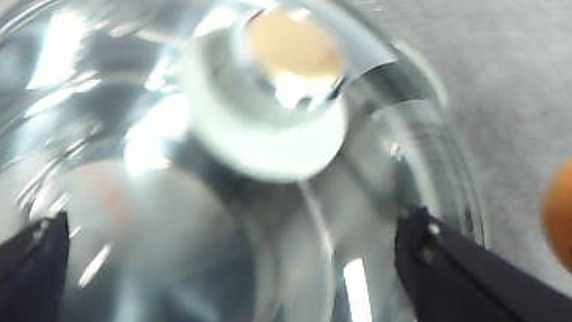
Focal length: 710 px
Query: In the left-right direction, how far is the lid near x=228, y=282 from the fingers? Give it in metres.
Result: 0.003 m left
Query: Along the approach direction, how far is the lid past the fingertips? Give it in metres.
Result: 0.217 m
Query: Up or down, in the image from the gripper's camera, to point the fingers at the lid?
Result: down
